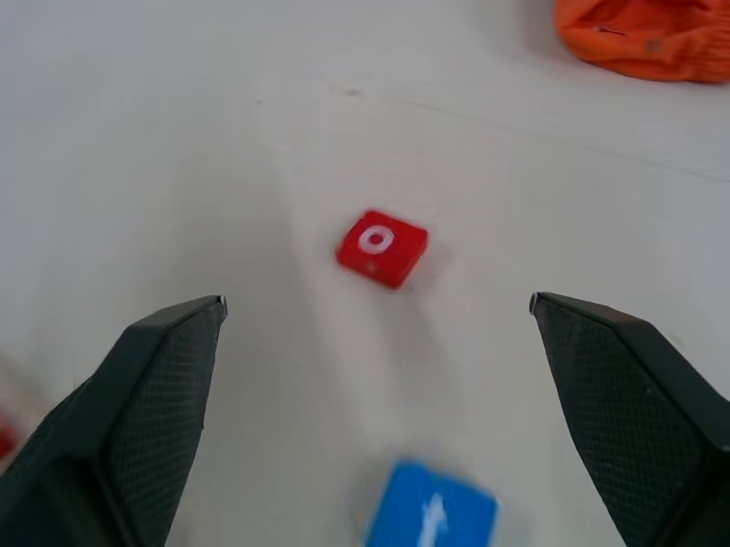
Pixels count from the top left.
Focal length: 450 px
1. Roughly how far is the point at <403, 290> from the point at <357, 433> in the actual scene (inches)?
That's roughly 2.6 inches.
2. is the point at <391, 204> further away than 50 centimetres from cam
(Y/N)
N
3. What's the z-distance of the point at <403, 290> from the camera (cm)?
The camera is 19.4 centimetres from the point at <403, 290>.
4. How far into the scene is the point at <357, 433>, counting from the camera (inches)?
Maybe 6.1 inches.
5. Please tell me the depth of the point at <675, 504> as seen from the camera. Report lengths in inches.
Around 2.4 inches.
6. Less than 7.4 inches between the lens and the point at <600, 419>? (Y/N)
Y
